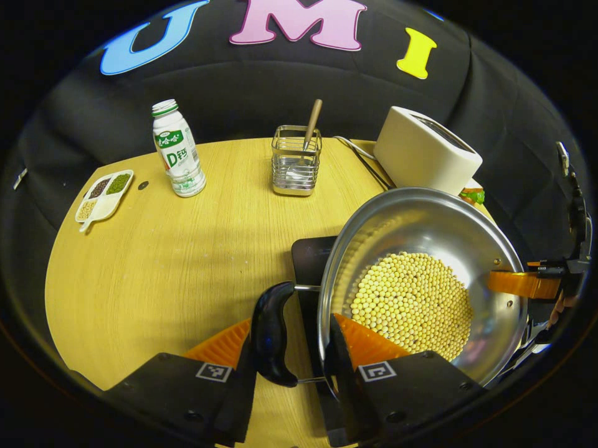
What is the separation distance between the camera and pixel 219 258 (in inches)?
10.24

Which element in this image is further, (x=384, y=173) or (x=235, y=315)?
(x=384, y=173)

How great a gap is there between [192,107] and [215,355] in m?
0.588

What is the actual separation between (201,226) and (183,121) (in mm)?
192

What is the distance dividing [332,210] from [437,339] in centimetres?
27.6

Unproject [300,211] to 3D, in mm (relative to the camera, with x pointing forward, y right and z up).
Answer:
(328, 3, 24)

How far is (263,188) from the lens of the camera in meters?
0.358

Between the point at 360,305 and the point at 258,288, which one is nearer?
the point at 360,305

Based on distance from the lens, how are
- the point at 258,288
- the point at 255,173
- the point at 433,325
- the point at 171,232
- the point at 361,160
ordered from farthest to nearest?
the point at 361,160 → the point at 255,173 → the point at 171,232 → the point at 258,288 → the point at 433,325

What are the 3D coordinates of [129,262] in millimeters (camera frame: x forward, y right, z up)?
(230, -272, -69)

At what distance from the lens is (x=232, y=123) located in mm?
477

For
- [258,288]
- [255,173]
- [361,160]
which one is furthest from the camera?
[361,160]

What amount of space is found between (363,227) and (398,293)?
0.328 feet

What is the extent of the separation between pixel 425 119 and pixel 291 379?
0.531 m

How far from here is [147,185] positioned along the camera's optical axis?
342 millimetres

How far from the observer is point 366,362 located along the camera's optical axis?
0.069 metres

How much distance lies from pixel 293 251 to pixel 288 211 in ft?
0.406

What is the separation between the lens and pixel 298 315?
0.702 ft

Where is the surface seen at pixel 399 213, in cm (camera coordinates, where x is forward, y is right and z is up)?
(19.2, 10.6, 1.4)

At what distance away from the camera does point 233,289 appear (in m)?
0.233

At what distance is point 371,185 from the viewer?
1.287ft

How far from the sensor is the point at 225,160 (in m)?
0.414

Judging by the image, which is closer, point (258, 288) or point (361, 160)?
point (258, 288)
